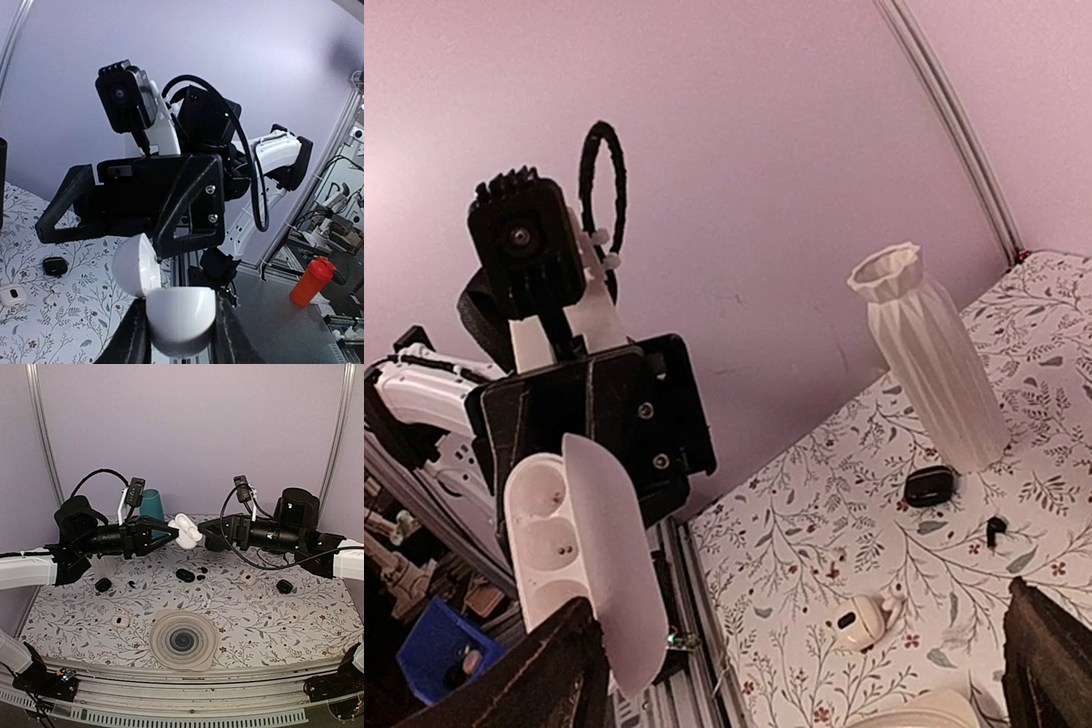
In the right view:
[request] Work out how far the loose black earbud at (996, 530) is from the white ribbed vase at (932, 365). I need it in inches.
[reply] I get 6.6 inches.
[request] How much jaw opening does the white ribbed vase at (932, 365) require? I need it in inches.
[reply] It's about 3.1 inches across.
